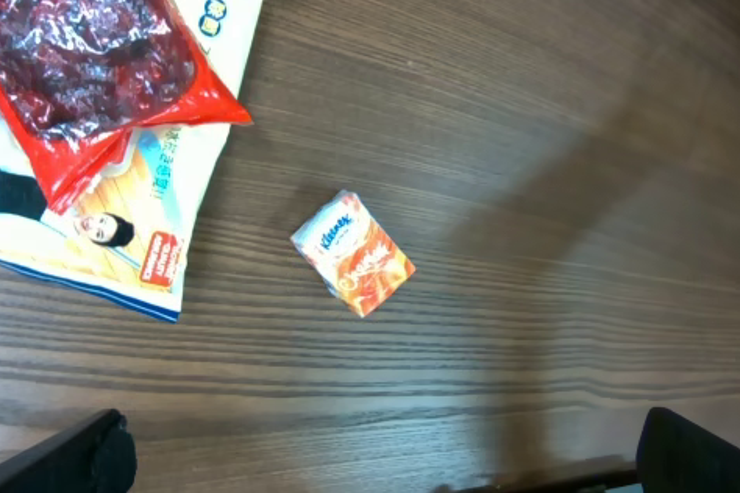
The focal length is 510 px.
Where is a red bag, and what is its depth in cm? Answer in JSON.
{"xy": [75, 46], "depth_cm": 22.2}
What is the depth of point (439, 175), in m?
0.384
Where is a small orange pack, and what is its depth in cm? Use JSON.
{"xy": [342, 241], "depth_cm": 32.7}
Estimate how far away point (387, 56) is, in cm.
34.8
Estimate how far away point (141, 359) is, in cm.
31.2
